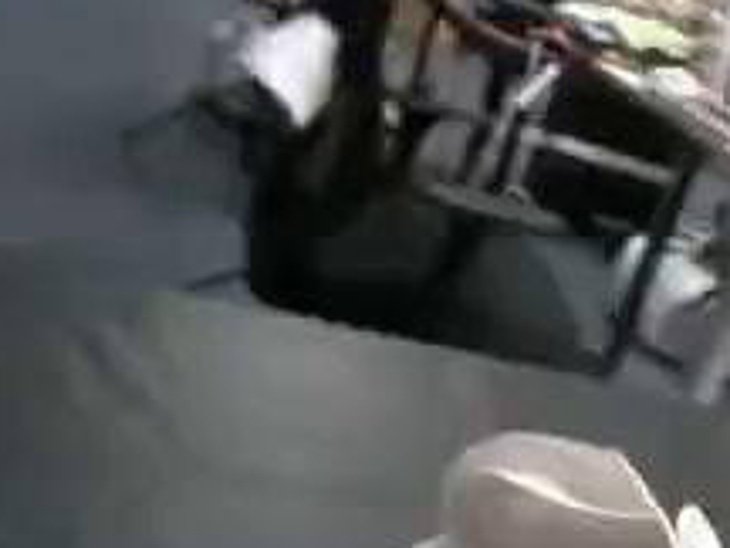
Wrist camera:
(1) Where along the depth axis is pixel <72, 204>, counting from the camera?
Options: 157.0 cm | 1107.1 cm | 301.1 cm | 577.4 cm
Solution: 301.1 cm
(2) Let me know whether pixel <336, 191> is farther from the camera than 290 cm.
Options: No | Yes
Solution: No
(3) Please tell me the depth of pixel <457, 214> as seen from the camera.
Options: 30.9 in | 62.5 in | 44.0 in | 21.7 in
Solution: 62.5 in
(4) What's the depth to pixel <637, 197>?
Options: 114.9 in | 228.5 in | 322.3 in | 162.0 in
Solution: 162.0 in
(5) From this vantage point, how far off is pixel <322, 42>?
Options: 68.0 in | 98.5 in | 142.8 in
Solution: 142.8 in
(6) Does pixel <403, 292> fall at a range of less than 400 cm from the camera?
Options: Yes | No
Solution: Yes
